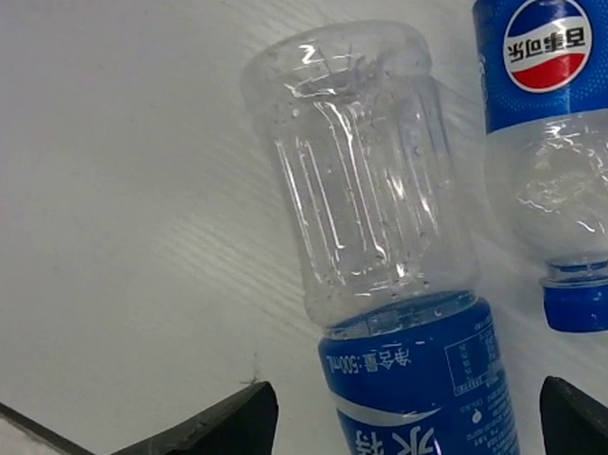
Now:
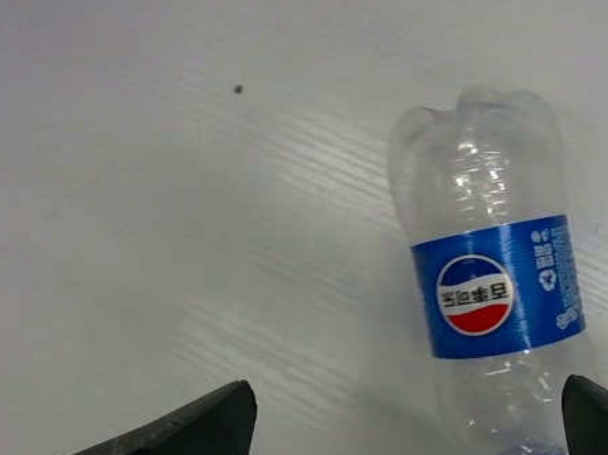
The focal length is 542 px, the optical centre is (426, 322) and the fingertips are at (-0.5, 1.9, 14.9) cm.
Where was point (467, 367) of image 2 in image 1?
[528, 134]
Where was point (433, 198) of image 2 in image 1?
out of view
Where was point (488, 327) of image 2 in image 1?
[558, 81]
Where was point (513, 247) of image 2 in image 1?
out of view
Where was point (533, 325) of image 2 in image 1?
out of view
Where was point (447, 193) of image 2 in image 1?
out of view
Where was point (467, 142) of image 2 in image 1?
out of view
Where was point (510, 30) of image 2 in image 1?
out of view
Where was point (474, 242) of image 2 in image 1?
out of view
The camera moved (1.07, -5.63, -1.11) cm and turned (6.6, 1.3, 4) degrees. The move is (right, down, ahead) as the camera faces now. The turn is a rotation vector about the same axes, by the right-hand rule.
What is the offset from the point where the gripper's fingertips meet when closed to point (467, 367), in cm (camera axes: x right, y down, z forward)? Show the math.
Match in image 1: (528, 134)
Lens distortion: small
Without the rotation = (528, 134) rotated by (-6.6, -1.3, -4) degrees = (501, 196)
Parallax in y = 196 - 367 = -171 px
Pixels from centre = 196 - 322 = -126 px
Depth = (focal length * move down - pixels from centre * move ahead) / parallax = (542 * (-5.63) - (-126) * (-1.11)) / (-171) = (-3051.46 - 139.86) / (-171) = -3191.32 / (-171) = 18.7 cm
Right of the camera = (x - centre x) * depth / focal length = (467 - 426) * 18.7 / 542 = 1.4 cm
Down from the camera = (y - centre y) * depth / focal length = (367 - 322) * 18.7 / 542 = 1.6 cm
From the fingertips = (right, down, depth) - fingertips = (1.4, 1.6, 18.7) - (-0.5, 1.9, 14.9) = (1.9, -0.3, 3.8) cm
Would closing now pinch that exact spot? no
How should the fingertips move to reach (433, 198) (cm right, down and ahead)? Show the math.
Match in image 1: out of view, so can't triangulate
Depth by eye ≈ 18.0 cm
Right of the camera = (x - centre x) * depth / focal length = (433 - 426) * 18.0 / 542 = 0.2 cm
Down from the camera = (y - centre y) * depth / focal length = (198 - 322) * 18.0 / 542 = -4.1 cm
From the fingertips = (right, down, depth) - fingertips = (0.2, -4.1, 18.0) - (-0.5, 1.9, 14.9) = (0.7, -6.0, 3.1) cm
Would closing now pinch that exact spot? no
